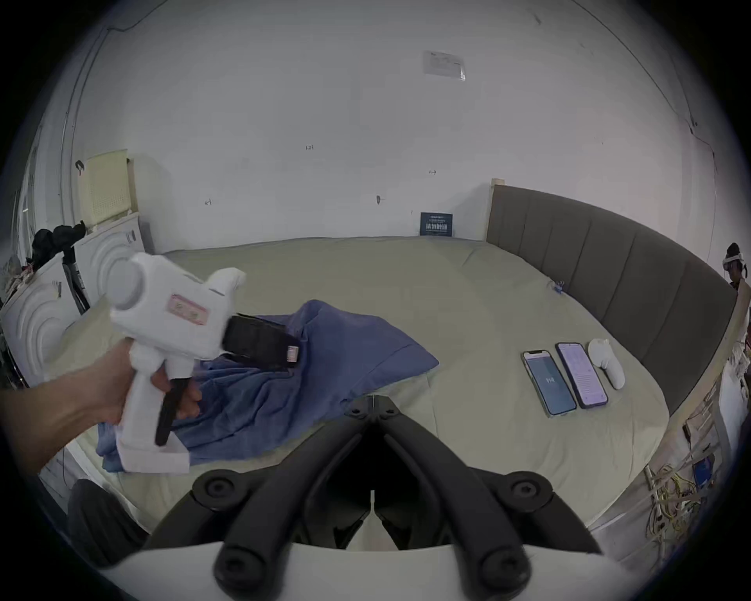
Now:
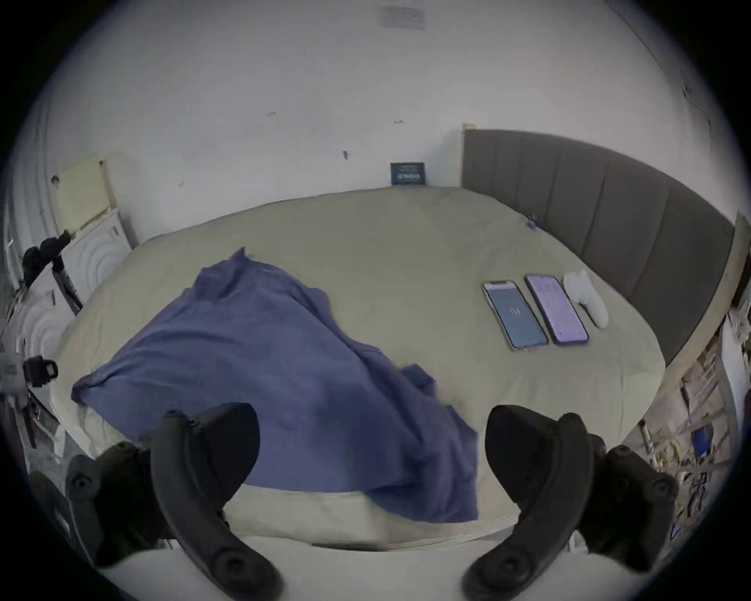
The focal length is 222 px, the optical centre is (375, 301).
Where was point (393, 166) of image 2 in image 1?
[423, 215]
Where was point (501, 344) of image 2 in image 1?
[539, 412]
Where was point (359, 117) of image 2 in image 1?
[395, 163]
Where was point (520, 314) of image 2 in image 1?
[554, 383]
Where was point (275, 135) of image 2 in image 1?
[310, 170]
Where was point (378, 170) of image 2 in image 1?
[409, 217]
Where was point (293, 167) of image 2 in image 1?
[325, 205]
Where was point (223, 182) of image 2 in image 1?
[251, 208]
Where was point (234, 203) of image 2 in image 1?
[260, 231]
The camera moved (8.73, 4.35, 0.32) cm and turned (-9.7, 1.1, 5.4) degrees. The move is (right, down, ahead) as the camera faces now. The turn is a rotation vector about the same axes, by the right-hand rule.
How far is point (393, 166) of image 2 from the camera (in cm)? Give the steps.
Same point in image 1: (423, 215)
Lens distortion: too large to triangulate
Depth by eye ≈ 99.9 cm
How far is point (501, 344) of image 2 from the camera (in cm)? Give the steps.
Same point in image 1: (539, 412)
Lens distortion: too large to triangulate
Depth by eye ≈ 29.2 cm
